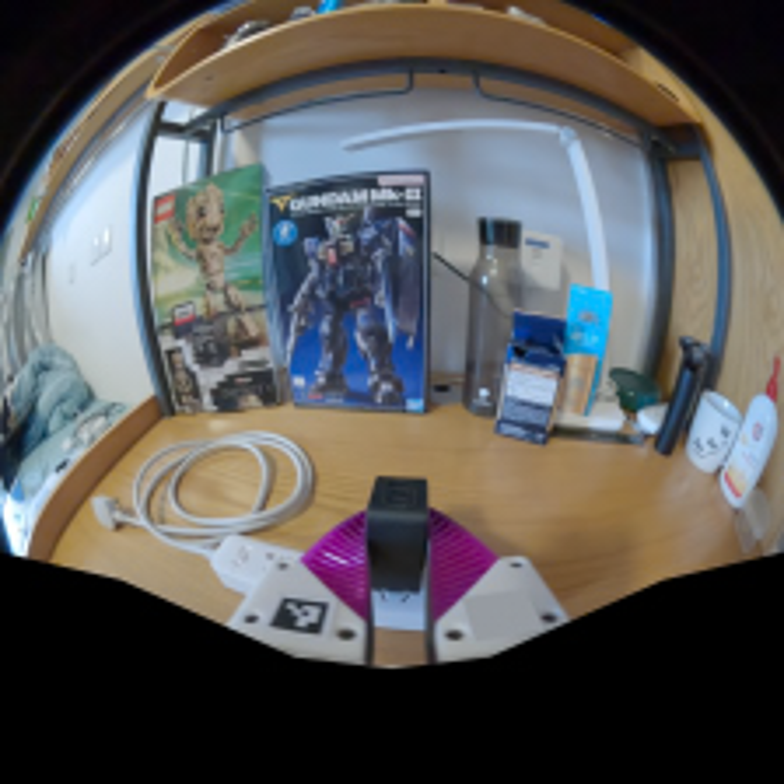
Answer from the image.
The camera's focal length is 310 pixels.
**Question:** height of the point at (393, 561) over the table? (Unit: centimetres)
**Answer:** Approximately 9.2 cm

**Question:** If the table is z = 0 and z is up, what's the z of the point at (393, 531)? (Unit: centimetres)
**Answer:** Approximately 11.0 cm

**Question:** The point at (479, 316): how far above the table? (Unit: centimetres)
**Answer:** Approximately 13.3 cm

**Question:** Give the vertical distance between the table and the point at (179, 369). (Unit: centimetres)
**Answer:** Approximately 7.7 cm

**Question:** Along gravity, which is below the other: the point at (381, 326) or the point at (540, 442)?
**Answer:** The point at (540, 442)

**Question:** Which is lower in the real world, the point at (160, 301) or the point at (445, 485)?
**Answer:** The point at (445, 485)

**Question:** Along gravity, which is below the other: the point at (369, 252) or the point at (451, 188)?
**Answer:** The point at (369, 252)

